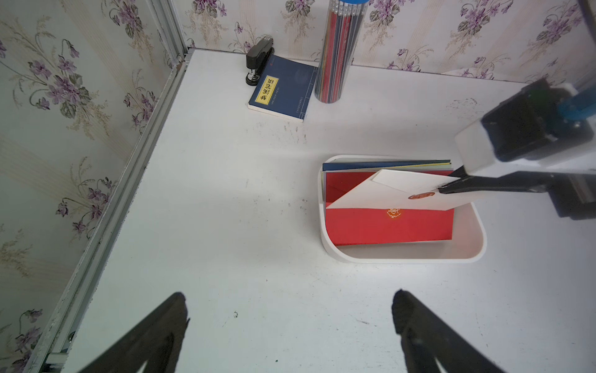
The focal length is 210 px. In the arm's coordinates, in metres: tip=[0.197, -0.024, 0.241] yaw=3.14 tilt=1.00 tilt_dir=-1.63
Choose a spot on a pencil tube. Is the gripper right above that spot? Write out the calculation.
Pencil tube: pixel (335, 57)
Where the gripper would land: (279, 309)
Error right in the picture ≈ 0.091 m
Error up in the picture ≈ 0.394 m
Picture right, in the arm's axes = (cos(yaw), sin(yaw)) = (cos(3.14), sin(3.14)) = (-1.000, 0.002)
Picture up, in the arm's axes = (-sin(yaw), cos(yaw)) = (-0.002, -1.000)
Move = error right · picture right + error up · picture up = 0.091 · (-1.000, 0.002) + 0.394 · (-0.002, -1.000) = (-0.092, -0.394) m
New position = tip + move = (0.197, -0.024) + (-0.092, -0.394) = (0.105, -0.418) m
Distance to move = √((-0.092)² + (-0.394)²) = 0.405 m
Lined up (within 0.02 m)? 0.405 ≥ 0.02, so no
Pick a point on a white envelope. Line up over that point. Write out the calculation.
White envelope: pixel (387, 194)
Where the gripper would land: (279, 309)
Error right in the picture ≈ 0.128 m
Error up in the picture ≈ 0.116 m
Picture right, in the arm's axes = (cos(yaw), sin(yaw)) = (cos(3.14), sin(3.14)) = (-1.000, 0.002)
Picture up, in the arm's axes = (-sin(yaw), cos(yaw)) = (-0.002, -1.000)
Move = error right · picture right + error up · picture up = 0.128 · (-1.000, 0.002) + 0.116 · (-0.002, -1.000) = (-0.128, -0.116) m
New position = tip + move = (0.197, -0.024) + (-0.128, -0.116) = (0.069, -0.140) m
Distance to move = √((-0.128)² + (-0.116)²) = 0.173 m
Lined up already (within 0.02 m)? 0.173 ≥ 0.02, so no
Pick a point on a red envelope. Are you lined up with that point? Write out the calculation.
Red envelope: pixel (387, 229)
Where the gripper would land: (279, 309)
Error right in the picture ≈ 0.164 m
Error up in the picture ≈ 0.102 m
Picture right, in the arm's axes = (cos(yaw), sin(yaw)) = (cos(3.14), sin(3.14)) = (-1.000, 0.002)
Picture up, in the arm's axes = (-sin(yaw), cos(yaw)) = (-0.002, -1.000)
Move = error right · picture right + error up · picture up = 0.164 · (-1.000, 0.002) + 0.102 · (-0.002, -1.000) = (-0.164, -0.102) m
New position = tip + move = (0.197, -0.024) + (-0.164, -0.102) = (0.033, -0.126) m
Distance to move = √((-0.164)² + (-0.102)²) = 0.193 m
Lined up (within 0.02 m)? 0.193 ≥ 0.02, so no
